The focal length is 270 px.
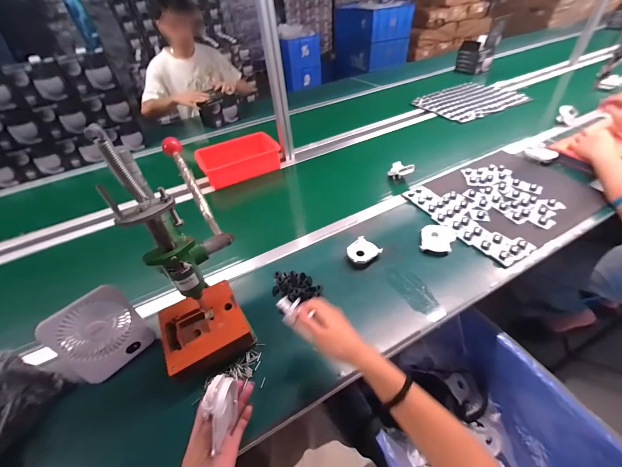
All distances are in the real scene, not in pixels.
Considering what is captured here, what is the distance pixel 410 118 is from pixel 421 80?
26.13 inches

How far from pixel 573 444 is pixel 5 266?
1.501 meters

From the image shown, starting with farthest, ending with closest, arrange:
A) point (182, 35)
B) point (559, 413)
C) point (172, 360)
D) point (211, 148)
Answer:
point (182, 35)
point (211, 148)
point (559, 413)
point (172, 360)

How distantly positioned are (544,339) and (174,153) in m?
1.455

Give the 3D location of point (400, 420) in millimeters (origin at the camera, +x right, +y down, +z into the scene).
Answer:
(129, 269, 396)

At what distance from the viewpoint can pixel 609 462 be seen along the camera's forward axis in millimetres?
524

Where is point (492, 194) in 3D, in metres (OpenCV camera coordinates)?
(0.550, -0.120, 0.834)

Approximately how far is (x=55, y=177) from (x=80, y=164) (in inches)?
13.81

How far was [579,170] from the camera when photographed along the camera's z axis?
88.5 centimetres

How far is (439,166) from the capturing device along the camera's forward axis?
133.4 centimetres

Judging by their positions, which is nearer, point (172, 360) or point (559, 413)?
point (172, 360)

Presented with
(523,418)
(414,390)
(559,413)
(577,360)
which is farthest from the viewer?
(577,360)

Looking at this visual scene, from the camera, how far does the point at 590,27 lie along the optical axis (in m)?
1.568

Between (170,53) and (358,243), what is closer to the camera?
(358,243)

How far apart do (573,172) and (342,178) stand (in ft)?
2.733

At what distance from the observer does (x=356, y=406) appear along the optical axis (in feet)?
2.017

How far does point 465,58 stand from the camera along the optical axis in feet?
5.621

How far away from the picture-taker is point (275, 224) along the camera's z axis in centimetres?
128.6

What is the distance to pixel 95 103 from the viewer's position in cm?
115.8

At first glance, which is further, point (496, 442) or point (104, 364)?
point (496, 442)

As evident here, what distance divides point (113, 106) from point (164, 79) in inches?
14.20

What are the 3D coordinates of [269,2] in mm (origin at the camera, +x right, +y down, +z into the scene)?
(-120, -670, 799)

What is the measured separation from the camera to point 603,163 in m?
0.809
